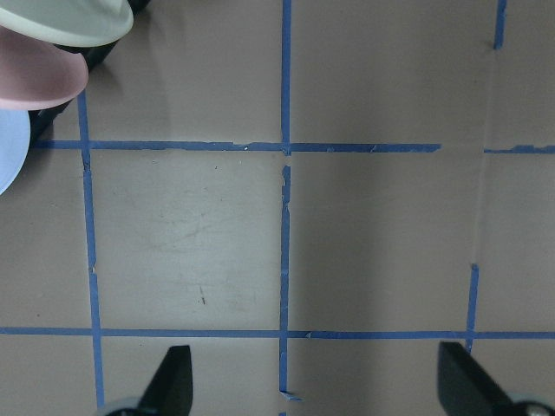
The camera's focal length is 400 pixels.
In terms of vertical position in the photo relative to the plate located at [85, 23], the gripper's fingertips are further down.
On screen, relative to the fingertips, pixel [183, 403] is lower.
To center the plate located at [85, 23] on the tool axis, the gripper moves 7 in left and 7 in up.
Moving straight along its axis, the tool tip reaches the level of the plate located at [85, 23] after 7 in.
